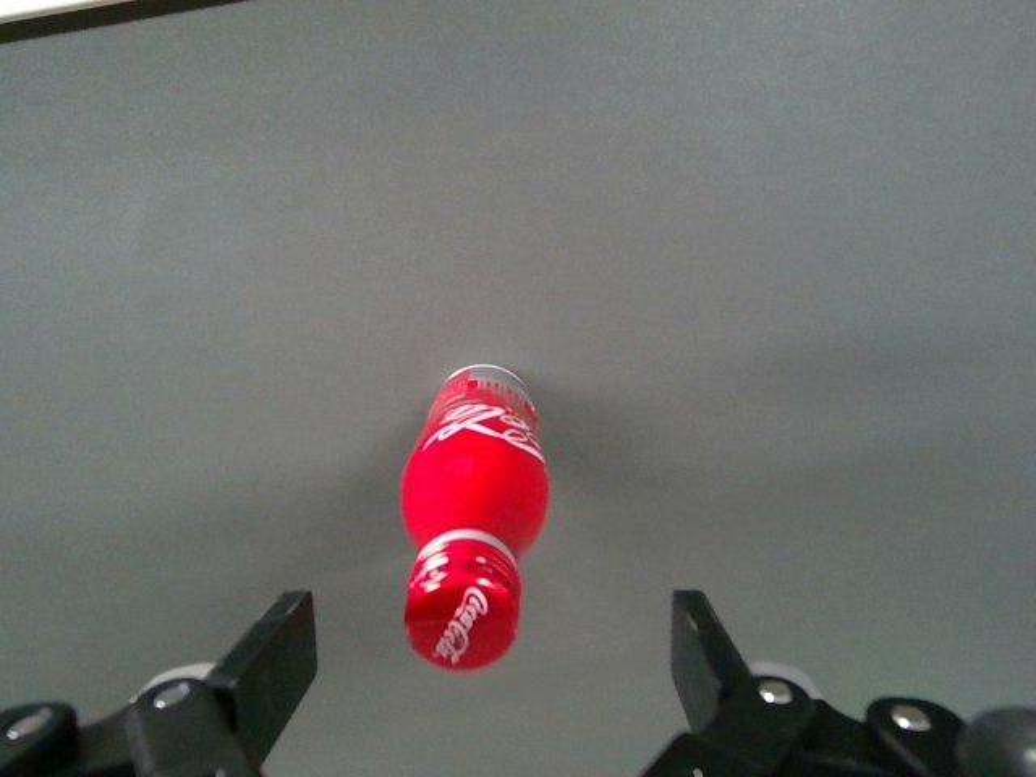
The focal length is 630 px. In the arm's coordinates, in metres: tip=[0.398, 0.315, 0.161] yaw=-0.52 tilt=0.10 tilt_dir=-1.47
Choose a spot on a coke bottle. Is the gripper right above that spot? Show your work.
Coke bottle: pixel (473, 518)
Spot straight below the gripper: (486, 603)
Gap right in the image ≈ -0.003 m
Gap up in the image ≈ 0.010 m
Image right, in the arm's axes = (cos(yaw), sin(yaw)) = (cos(-0.52), sin(-0.52)) = (0.868, -0.497)
Image up, in the arm's axes = (-sin(yaw), cos(yaw)) = (0.497, 0.868)
Move = gap right × image right + gap up × image up = -0.003 × (0.868, -0.497) + 0.010 × (0.497, 0.868) = (0.002, 0.010) m
New position = tip + move = (0.398, 0.315) + (0.002, 0.010) = (0.400, 0.325) m
Length of the move = √(0.002² + 0.010²) = 0.010 m
Lined up (within 0.02 m)? 0.010 < 0.02, so yes
